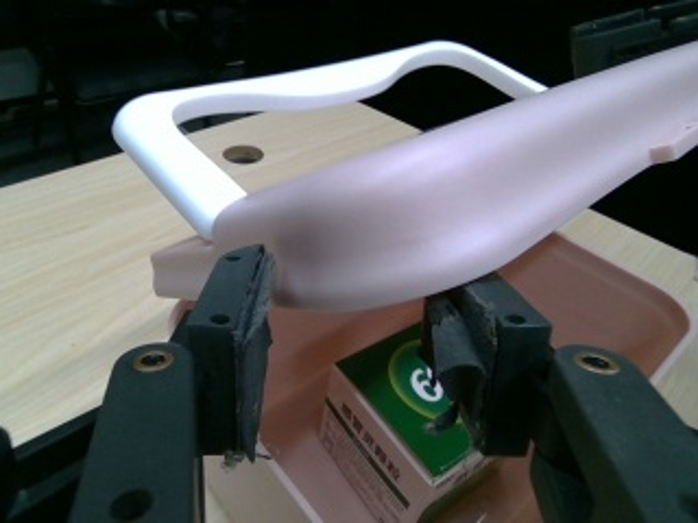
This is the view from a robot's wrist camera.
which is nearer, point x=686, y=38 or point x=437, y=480 Point x=437, y=480.
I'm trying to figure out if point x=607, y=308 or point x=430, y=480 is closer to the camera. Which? Point x=430, y=480.
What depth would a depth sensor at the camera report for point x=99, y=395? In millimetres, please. About 299 millimetres.
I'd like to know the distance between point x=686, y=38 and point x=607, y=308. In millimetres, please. About 144 millimetres.
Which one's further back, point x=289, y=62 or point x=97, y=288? Point x=289, y=62.
